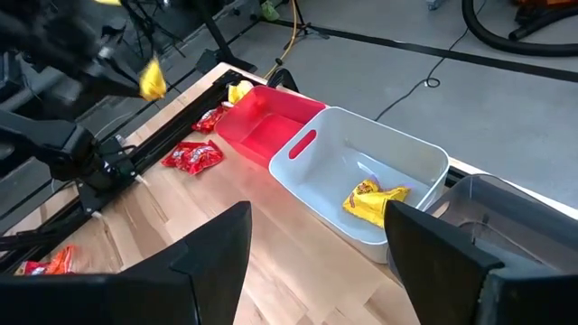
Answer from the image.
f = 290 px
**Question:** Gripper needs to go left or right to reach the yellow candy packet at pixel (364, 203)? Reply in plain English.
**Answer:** For the yellow candy packet at pixel (364, 203), it's right.

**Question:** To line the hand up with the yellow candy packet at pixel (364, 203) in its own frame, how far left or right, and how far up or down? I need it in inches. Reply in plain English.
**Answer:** In gripper coordinates, pointing the fingers straight at the yellow candy packet at pixel (364, 203) calls for a shift of 3.1 inches right and 4.9 inches down.

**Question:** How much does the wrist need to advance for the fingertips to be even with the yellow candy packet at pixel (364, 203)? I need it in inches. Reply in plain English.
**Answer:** 9.3 inches forward.

